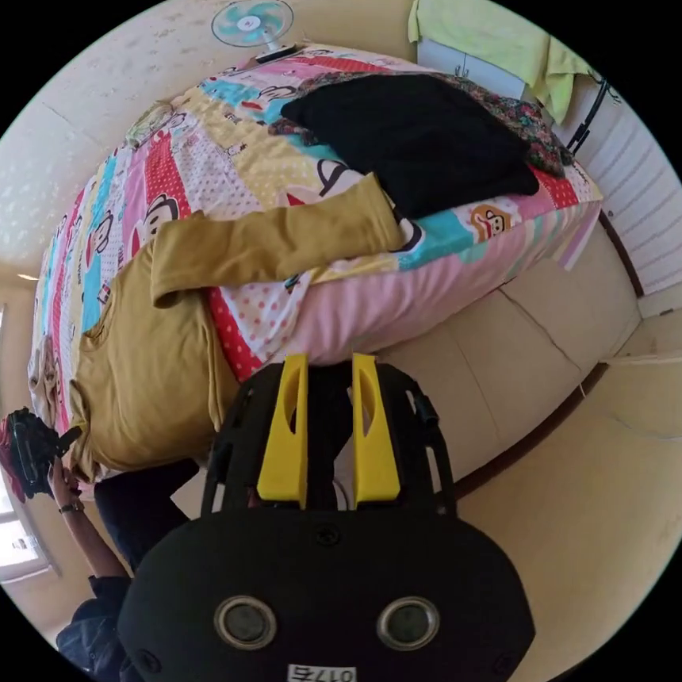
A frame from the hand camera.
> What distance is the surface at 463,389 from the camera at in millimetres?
800 millimetres
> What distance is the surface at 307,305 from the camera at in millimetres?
248 millimetres
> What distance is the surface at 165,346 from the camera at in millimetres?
251 millimetres
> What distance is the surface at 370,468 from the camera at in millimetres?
62 millimetres
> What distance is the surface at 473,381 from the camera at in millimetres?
801 millimetres
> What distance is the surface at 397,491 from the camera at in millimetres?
56 millimetres
